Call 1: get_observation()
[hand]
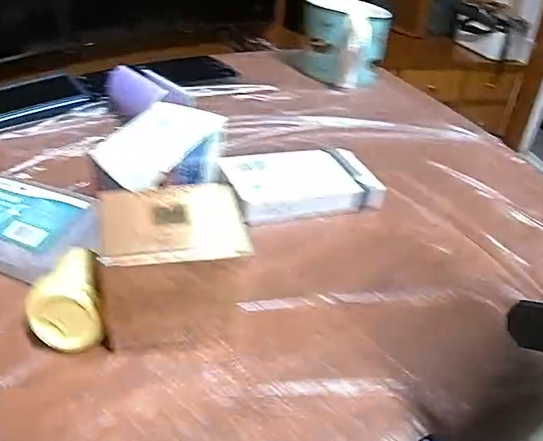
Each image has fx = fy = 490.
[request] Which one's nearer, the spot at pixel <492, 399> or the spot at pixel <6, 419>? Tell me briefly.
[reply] The spot at pixel <6, 419>.
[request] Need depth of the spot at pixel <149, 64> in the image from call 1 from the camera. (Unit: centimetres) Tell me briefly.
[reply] 46.2 centimetres, roughly.
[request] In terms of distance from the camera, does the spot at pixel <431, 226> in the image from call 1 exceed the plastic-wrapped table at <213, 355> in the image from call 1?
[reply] yep
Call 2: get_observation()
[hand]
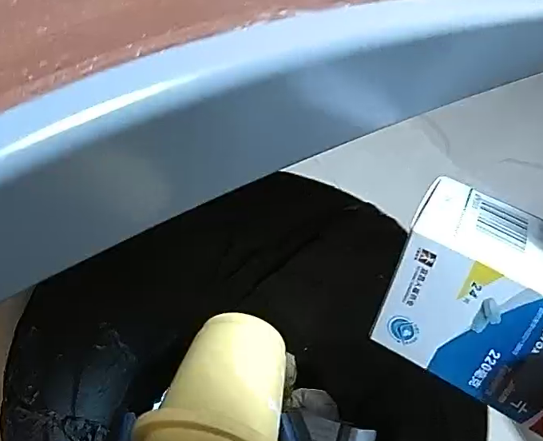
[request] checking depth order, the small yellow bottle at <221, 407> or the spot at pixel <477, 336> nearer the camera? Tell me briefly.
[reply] I'd say the small yellow bottle at <221, 407>.
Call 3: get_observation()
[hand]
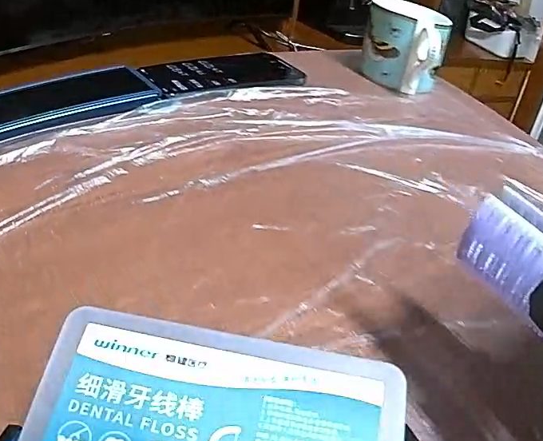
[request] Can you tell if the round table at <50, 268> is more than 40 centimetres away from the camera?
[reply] nope
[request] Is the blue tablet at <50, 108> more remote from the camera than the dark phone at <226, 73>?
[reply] nope
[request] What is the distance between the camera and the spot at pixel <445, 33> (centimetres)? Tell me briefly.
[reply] 45.3 centimetres.
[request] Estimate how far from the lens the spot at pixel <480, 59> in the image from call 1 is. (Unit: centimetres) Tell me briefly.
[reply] Roughly 202.1 centimetres from the viewpoint.
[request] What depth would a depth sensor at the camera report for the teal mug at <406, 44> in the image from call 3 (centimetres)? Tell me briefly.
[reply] Close to 44.6 centimetres.
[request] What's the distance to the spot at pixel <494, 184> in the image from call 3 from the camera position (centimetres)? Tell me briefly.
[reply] Looks like 36.4 centimetres.
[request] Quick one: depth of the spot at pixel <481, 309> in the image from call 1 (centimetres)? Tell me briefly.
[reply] 26.0 centimetres or so.
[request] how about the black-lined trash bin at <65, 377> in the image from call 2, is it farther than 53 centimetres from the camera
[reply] nope
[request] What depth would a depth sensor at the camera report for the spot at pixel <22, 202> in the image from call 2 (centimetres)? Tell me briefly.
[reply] I'd estimate 7.4 centimetres.
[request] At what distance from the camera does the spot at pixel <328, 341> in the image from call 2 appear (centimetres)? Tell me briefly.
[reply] It's about 34.6 centimetres away.
